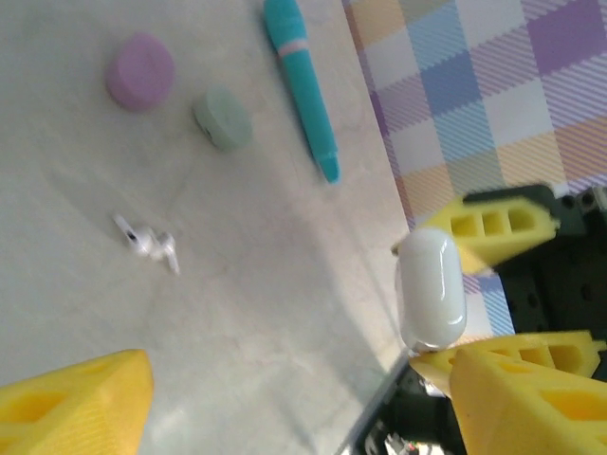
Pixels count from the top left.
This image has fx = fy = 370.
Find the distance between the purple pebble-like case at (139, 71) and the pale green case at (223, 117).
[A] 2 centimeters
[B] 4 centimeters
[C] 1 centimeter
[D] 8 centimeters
[D] 8 centimeters
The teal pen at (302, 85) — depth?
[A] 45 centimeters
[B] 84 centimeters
[A] 45 centimeters
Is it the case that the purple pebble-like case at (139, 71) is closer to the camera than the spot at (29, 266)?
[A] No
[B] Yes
[A] No
